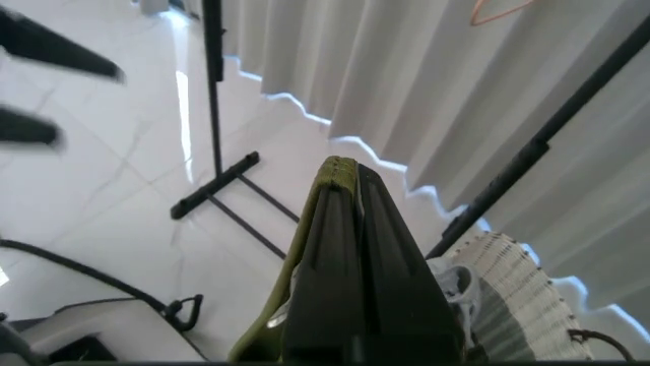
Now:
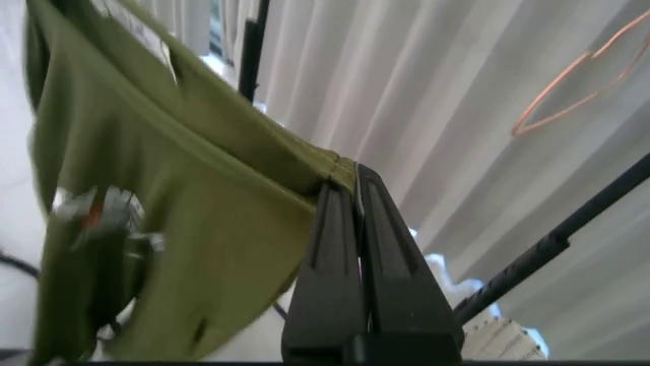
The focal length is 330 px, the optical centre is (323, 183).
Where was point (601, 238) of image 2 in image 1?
[584, 147]
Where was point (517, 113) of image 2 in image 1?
[496, 29]
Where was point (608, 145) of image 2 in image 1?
[589, 51]
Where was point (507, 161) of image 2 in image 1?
[489, 81]
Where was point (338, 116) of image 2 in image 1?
[315, 58]
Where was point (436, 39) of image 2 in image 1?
out of view
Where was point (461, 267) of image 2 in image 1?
[453, 193]
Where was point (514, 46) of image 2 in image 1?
out of view
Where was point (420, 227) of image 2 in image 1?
[410, 161]
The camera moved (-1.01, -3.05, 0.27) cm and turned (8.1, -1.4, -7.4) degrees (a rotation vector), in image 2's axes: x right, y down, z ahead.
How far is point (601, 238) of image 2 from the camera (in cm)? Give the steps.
In image 1: (584, 147)
Lens distortion: small
With the camera's turn undone = (584, 147) rotated by (-8.1, 1.4, 7.4) degrees = (597, 229)
Parallax in y = 229 − 238 = -9 px, too small to triangulate
Estimated depth ≈ 94.7 cm
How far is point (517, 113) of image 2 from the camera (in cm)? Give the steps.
In image 1: (496, 29)
Lens distortion: small
With the camera's turn undone = (496, 29) rotated by (-8.1, 1.4, 7.4) degrees = (513, 104)
Parallax in y = 104 − 113 = -9 px, too small to triangulate
Estimated depth ≈ 97.1 cm
